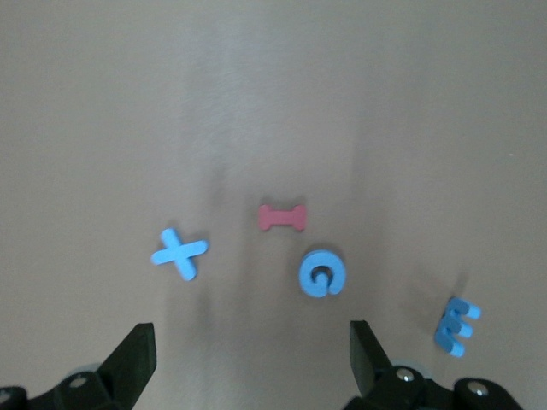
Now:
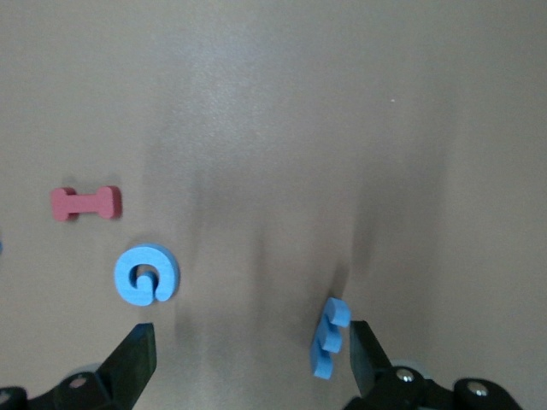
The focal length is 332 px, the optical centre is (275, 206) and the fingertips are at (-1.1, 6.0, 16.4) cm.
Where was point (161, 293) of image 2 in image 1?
[333, 288]
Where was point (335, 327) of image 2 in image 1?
[465, 319]
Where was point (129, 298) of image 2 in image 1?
[309, 291]
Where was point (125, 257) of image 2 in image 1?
[309, 259]
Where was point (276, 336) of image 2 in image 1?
[411, 325]
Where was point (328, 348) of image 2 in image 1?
[464, 334]
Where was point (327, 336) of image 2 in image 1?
[462, 325]
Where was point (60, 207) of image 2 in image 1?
[265, 220]
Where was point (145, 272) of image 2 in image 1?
[323, 271]
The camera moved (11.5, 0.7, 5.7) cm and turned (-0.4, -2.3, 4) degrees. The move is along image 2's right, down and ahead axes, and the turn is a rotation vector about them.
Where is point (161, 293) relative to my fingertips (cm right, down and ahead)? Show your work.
Match in image 1: (333, 288)
Lens distortion: small
Without the rotation = (333, 288) rotated by (0.4, 2.3, -4) degrees = (352, 281)
Shift in x = 352 - 161 = 191 px
Pixels from centre = 352 - 275 = 77 px
Depth = (focal length * move right - pixels from centre * move ahead) / shift = (332 * 11.5 - 77 * 5.7) / 191 = (3818 - 438.9) / 191 = 3379.1 / 191 = 17.7 cm
Right of the camera = (x - centre x) * depth / focal length = (161 - 275) * 17.7 / 332 = -6.1 cm
Down from the camera = (y - centre y) * depth / focal length = (293 - 206) * 17.7 / 332 = 4.6 cm
From the fingertips = (right, down, depth) - fingertips = (-6.1, 4.6, 17.7) - (-1.1, 6.0, 16.4) = (-5.0, -1.4, 1.3) cm
Between the fingers? no
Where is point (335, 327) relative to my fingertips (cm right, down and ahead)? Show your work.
Match in image 1: (465, 319)
Lens distortion: small
Without the rotation = (465, 319) rotated by (0.4, 2.3, -4) degrees = (490, 305)
Shift in x = 490 - 335 = 155 px
Pixels from centre = 490 - 275 = 215 px
Depth = (focal length * move right - pixels from centre * move ahead) / shift = (332 * 11.5 - 215 * 5.7) / 155 = (3818 - 1225.5) / 155 = 2592.5 / 155 = 16.7 cm
Right of the camera = (x - centre x) * depth / focal length = (335 - 275) * 16.7 / 332 = 3.0 cm
Down from the camera = (y - centre y) * depth / focal length = (327 - 206) * 16.7 / 332 = 6.1 cm
From the fingertips = (right, down, depth) - fingertips = (3.0, 6.1, 16.7) - (-1.1, 6.0, 16.4) = (4.1, 0.1, 0.3) cm
Between the fingers? maybe
